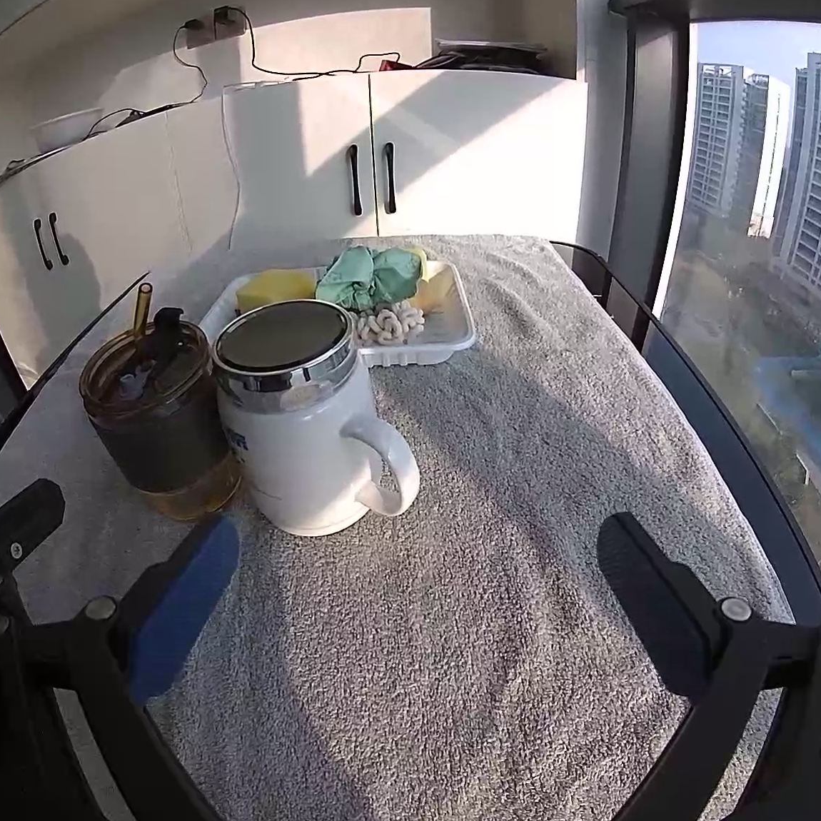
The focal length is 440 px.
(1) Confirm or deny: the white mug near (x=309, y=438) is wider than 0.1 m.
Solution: no
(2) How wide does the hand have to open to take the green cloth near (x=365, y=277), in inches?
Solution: 2.3 in
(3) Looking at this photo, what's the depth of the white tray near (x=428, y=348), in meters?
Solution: 0.361 m
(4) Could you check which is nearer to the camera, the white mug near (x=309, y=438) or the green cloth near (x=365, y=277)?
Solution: the white mug
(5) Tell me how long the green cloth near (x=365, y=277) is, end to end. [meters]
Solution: 0.087 m
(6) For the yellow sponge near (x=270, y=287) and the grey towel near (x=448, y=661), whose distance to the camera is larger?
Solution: the yellow sponge
